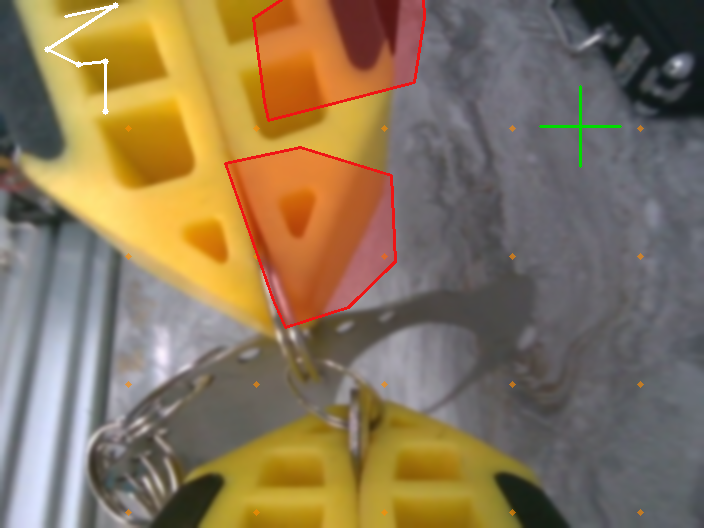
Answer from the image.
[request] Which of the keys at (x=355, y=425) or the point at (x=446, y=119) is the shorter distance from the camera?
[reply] I'd say the keys at (x=355, y=425).
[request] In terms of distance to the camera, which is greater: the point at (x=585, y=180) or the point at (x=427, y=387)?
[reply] The point at (x=585, y=180) is further away.
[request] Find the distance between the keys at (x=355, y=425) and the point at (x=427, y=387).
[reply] My estimate is 23.0 cm.
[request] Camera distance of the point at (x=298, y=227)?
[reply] Maybe 6.3 cm.
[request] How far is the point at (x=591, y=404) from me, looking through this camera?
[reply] The point at (x=591, y=404) sits about 29.2 cm away.
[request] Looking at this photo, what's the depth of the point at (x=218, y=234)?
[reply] About 5.9 cm from the camera.
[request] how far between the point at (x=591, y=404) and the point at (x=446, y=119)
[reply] 28.2 cm
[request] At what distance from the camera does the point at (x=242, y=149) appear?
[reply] It's about 5.8 cm away.
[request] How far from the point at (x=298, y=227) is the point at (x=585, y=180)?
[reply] The distance is about 40.2 cm.
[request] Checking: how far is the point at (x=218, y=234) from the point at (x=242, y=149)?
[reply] approx 1.2 cm
